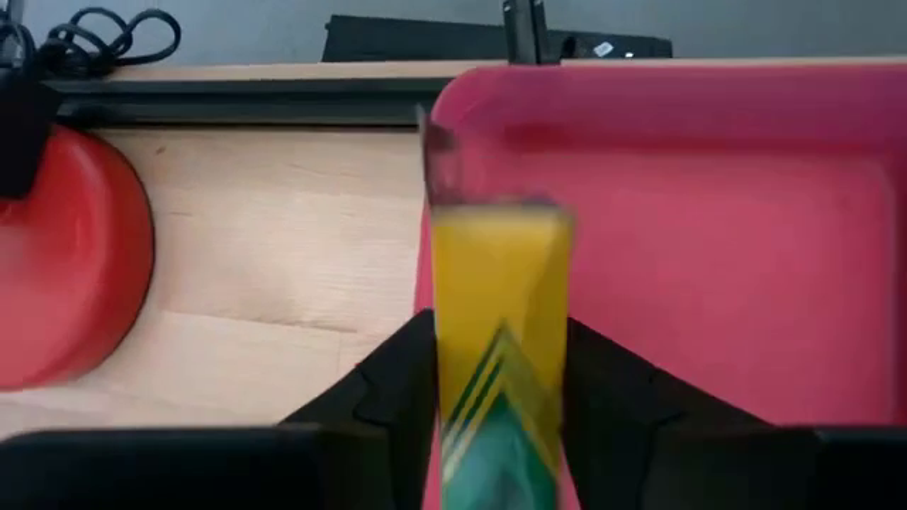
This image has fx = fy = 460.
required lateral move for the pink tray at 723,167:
right
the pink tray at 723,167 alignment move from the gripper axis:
right 10.7cm, then up 2.0cm
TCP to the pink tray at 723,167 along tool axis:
10.2cm
